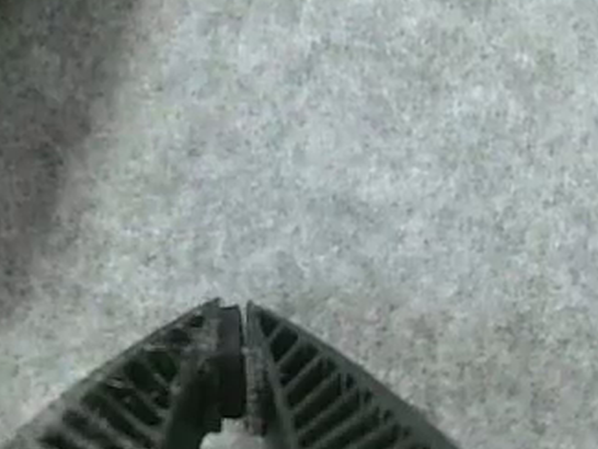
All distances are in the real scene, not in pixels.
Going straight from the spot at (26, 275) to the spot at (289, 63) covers 0.055m.
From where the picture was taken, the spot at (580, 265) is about 0.143m away.
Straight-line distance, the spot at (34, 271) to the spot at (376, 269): 0.056m.
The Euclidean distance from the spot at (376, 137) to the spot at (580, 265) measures 0.041m.
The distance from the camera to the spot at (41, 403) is 0.133m.
